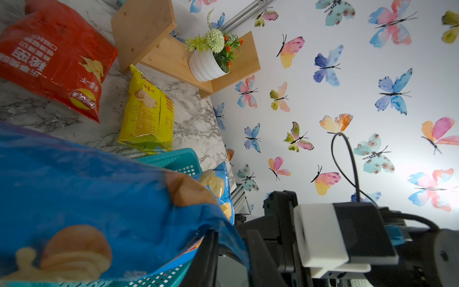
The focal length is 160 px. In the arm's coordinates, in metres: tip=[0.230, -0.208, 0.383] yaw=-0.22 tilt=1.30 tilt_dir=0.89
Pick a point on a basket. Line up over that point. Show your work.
Basket: at (180, 160)
Spot straight below the gripper: (37, 251)
Offset right in the image ~ 0.180 m
Offset up in the image ~ 0.208 m
Image right, in the arm's axes = (cos(yaw), sin(yaw)) = (cos(-0.22), sin(-0.22)) = (0.976, -0.218)
Image up, in the arm's axes = (-sin(yaw), cos(yaw)) = (0.218, 0.976)
Move = offset right * image right + offset up * image up = 0.180 * (0.976, -0.218) + 0.208 * (0.218, 0.976) = (0.221, 0.164) m
Goal = tip + move = (0.230, -0.208) + (0.221, 0.164) = (0.451, -0.044) m
Distance to move = sqrt(0.221**2 + 0.164**2) = 0.275 m
Lined up before moving (within 0.02 m)? 0.275 >= 0.02, so no
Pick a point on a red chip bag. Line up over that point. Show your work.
Red chip bag: at (58, 57)
Spot straight below the gripper: (37, 251)
Offset right in the image ~ -0.117 m, after correcting for the viewing angle (in raw pixels, the point is right of the landing spot)
Offset up in the image ~ 0.266 m
Image right, in the arm's axes = (cos(yaw), sin(yaw)) = (cos(-0.22), sin(-0.22)) = (0.976, -0.218)
Image up, in the arm's axes = (-sin(yaw), cos(yaw)) = (0.218, 0.976)
Move = offset right * image right + offset up * image up = -0.117 * (0.976, -0.218) + 0.266 * (0.218, 0.976) = (-0.056, 0.285) m
Goal = tip + move = (0.230, -0.208) + (-0.056, 0.285) = (0.174, 0.077) m
Distance to move = sqrt((-0.056)**2 + 0.285**2) = 0.290 m
Lined up before moving (within 0.02 m)? 0.290 >= 0.02, so no
